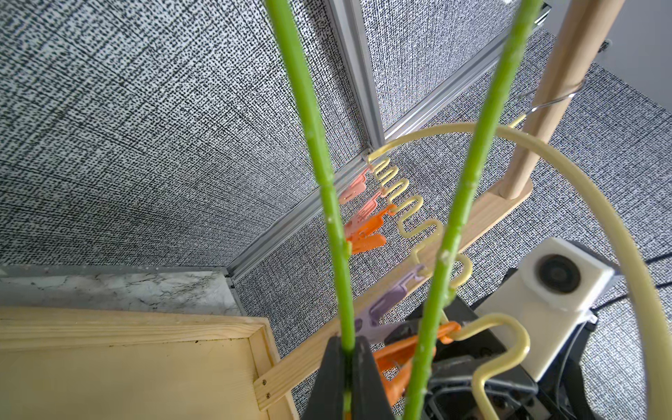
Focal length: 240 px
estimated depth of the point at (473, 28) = 47.8 centimeters.
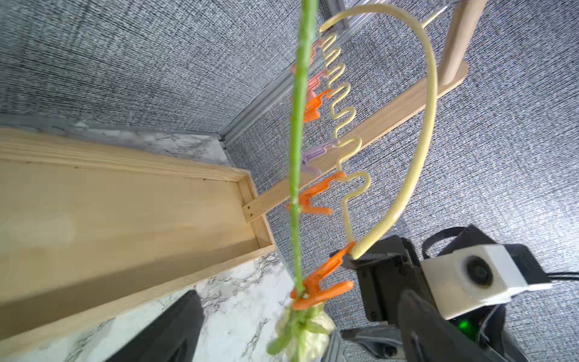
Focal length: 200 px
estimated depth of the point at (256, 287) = 49.6 centimeters.
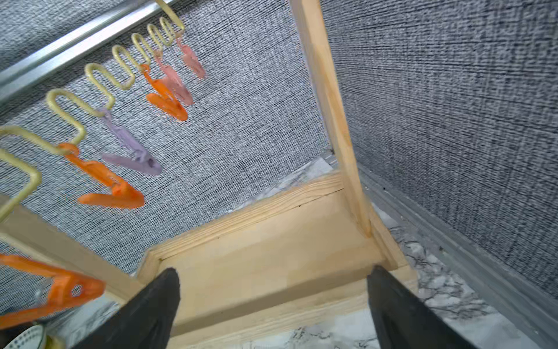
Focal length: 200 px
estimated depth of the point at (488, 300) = 24.5 centimeters.
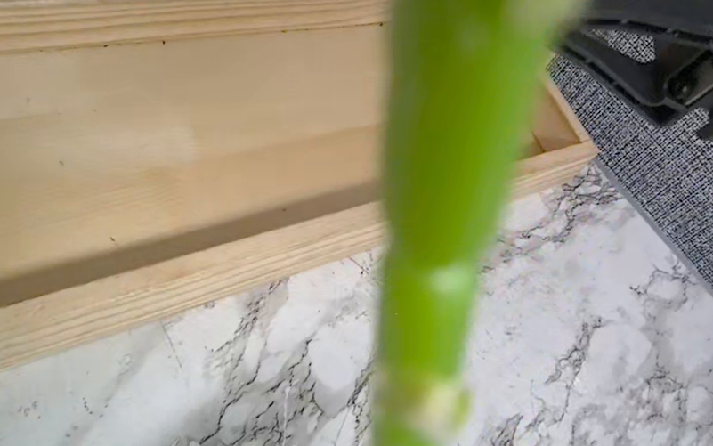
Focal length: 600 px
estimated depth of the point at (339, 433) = 40.9 centimeters.
